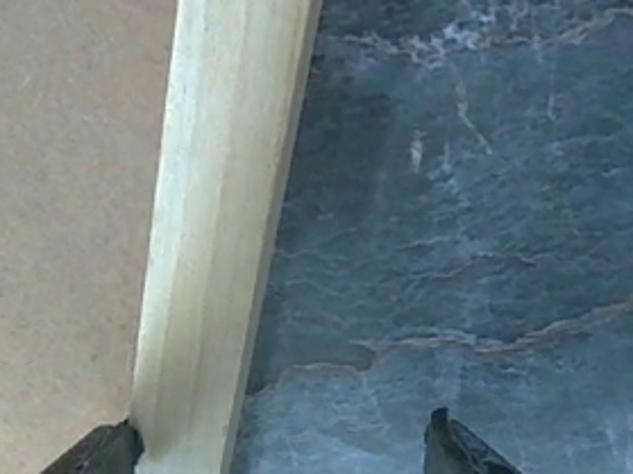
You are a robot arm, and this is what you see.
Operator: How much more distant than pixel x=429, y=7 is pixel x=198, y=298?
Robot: 22 mm.
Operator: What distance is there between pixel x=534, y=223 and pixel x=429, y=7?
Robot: 34 mm.
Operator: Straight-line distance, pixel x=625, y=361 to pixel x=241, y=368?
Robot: 59 mm.
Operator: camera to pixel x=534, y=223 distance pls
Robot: 139 mm.
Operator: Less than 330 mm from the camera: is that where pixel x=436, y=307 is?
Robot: Yep.
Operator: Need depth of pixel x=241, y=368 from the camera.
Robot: 155 mm.
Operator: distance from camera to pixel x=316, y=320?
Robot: 151 mm.
